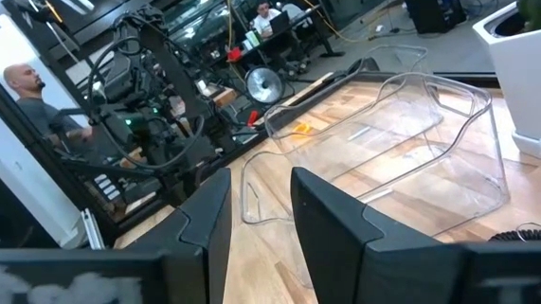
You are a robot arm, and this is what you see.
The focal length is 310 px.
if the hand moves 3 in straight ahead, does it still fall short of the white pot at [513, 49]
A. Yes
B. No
A
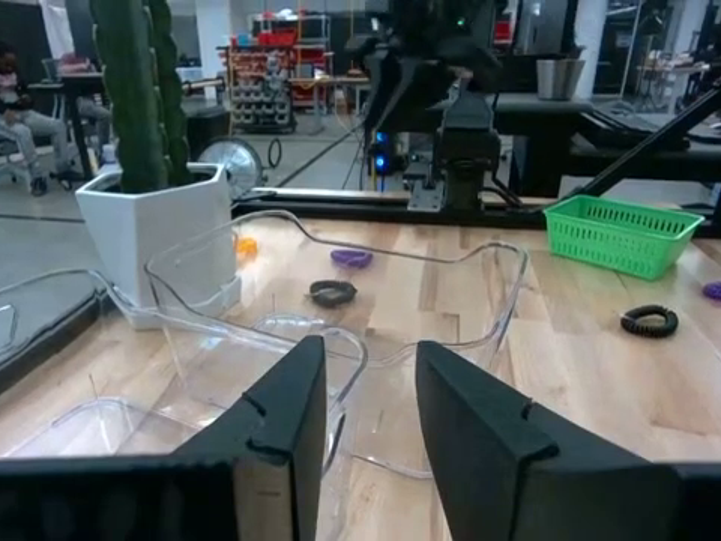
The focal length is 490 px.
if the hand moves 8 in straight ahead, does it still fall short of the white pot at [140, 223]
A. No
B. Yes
B
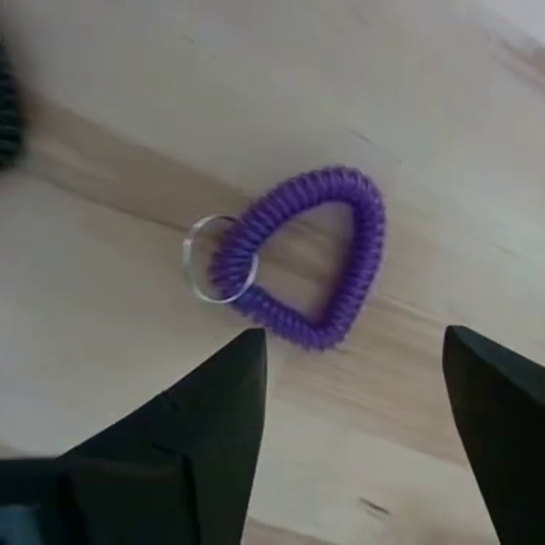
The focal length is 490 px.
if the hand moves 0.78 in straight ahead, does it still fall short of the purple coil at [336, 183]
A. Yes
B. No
A
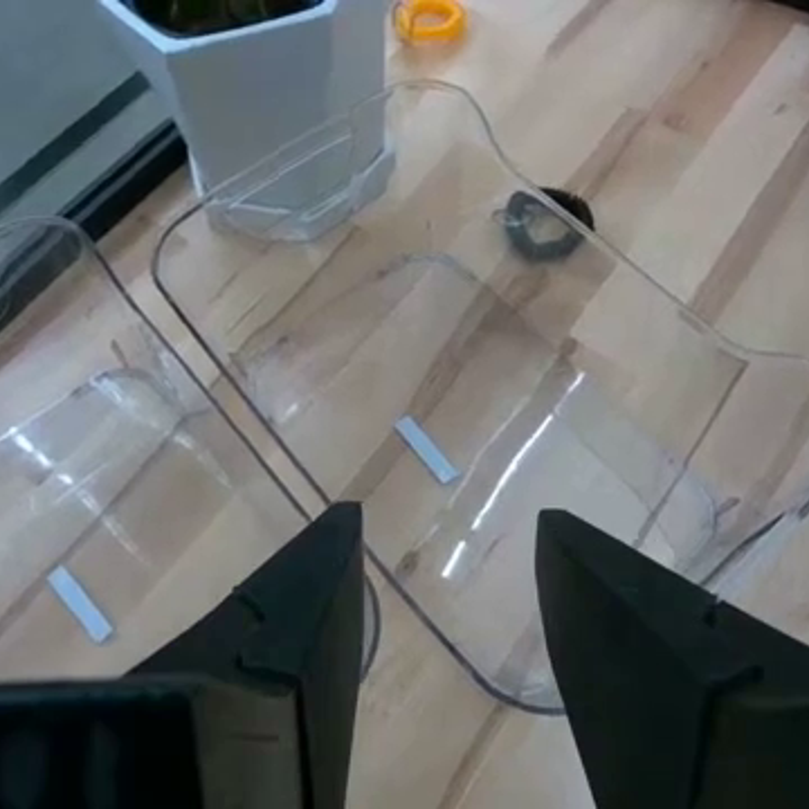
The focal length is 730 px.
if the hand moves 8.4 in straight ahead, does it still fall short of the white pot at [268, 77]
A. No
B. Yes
B
